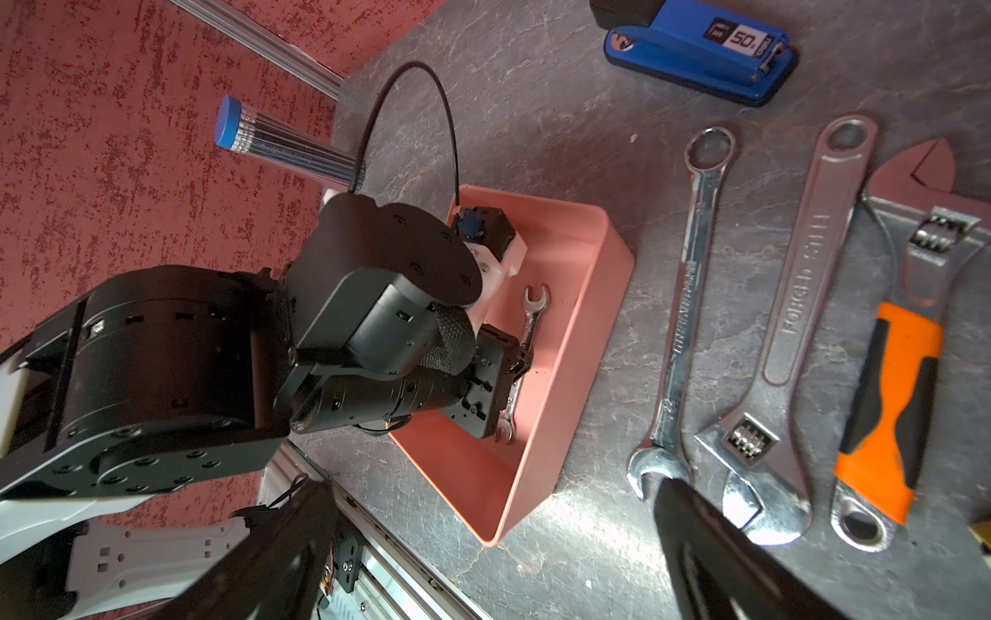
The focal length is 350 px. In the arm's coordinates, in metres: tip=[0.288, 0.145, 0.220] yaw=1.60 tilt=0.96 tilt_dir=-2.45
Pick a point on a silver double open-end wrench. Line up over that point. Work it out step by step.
Silver double open-end wrench: at (658, 457)
Going straight down, the gripper lands at: (685, 436)
Offset right in the image ≈ -0.017 m
Offset up in the image ≈ -0.014 m
Image right, in the arm's axes = (cos(yaw), sin(yaw)) = (cos(1.60), sin(1.60)) = (-0.029, 1.000)
Image up, in the arm's axes = (-sin(yaw), cos(yaw)) = (-1.000, -0.029)
Move = offset right · image right + offset up · image up = -0.017 · (-0.029, 1.000) + (-0.014) · (-1.000, -0.029) = (0.014, -0.017) m
Goal = tip + move = (0.288, 0.145) + (0.014, -0.017) = (0.302, 0.128) m
Distance to move = √(0.014² + (-0.017)²) = 0.022 m
Lined up before the move (within 0.02 m)? 0.022 ≥ 0.02, so no
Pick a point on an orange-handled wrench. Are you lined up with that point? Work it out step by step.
Orange-handled wrench: at (882, 474)
Going straight down, the gripper lands at: (685, 436)
Offset right in the image ≈ 0.093 m
Offset up in the image ≈ -0.010 m
Image right, in the arm's axes = (cos(yaw), sin(yaw)) = (cos(1.60), sin(1.60)) = (-0.029, 1.000)
Image up, in the arm's axes = (-sin(yaw), cos(yaw)) = (-1.000, -0.029)
Move = offset right · image right + offset up · image up = 0.093 · (-0.029, 1.000) + (-0.010) · (-1.000, -0.029) = (0.007, 0.093) m
Goal = tip + move = (0.288, 0.145) + (0.007, 0.093) = (0.295, 0.238) m
Distance to move = √(0.007² + 0.093²) = 0.093 m
Lined up (within 0.02 m)? 0.093 ≥ 0.02, so no
